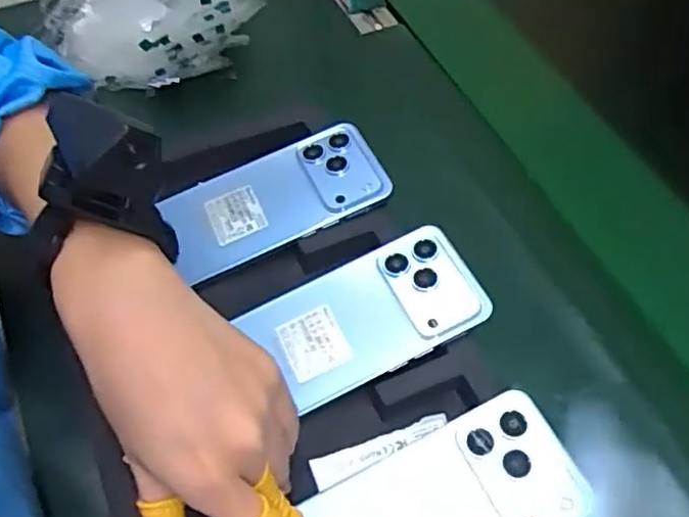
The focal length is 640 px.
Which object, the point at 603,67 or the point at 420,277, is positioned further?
the point at 603,67

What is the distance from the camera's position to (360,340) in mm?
379

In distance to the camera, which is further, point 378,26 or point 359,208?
point 378,26

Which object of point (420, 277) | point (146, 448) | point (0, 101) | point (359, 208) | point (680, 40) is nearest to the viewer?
point (146, 448)

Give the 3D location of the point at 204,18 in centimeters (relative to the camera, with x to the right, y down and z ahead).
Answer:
(-10.7, -18.3, 49.2)

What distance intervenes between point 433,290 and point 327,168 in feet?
0.402

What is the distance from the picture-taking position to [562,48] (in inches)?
25.09

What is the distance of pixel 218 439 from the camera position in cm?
25.5

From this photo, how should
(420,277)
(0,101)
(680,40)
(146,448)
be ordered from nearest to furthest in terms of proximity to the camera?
1. (146,448)
2. (0,101)
3. (420,277)
4. (680,40)

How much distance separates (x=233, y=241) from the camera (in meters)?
0.427

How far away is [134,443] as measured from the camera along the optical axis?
0.258 metres

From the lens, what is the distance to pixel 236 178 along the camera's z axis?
1.476 ft

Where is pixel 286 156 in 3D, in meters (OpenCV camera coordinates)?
(-0.041, -0.073, 0.457)

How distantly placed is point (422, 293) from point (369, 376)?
61 mm

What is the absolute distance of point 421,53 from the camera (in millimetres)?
585

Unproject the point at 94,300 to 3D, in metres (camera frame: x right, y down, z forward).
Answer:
(-0.103, 0.017, 0.264)

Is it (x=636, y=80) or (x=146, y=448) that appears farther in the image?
(x=636, y=80)

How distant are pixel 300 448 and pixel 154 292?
0.141 metres

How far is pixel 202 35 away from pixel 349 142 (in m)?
0.151

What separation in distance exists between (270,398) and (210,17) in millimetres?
337

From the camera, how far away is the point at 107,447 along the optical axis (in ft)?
1.121

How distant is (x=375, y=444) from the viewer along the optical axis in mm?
362

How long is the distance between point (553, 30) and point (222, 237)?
417mm
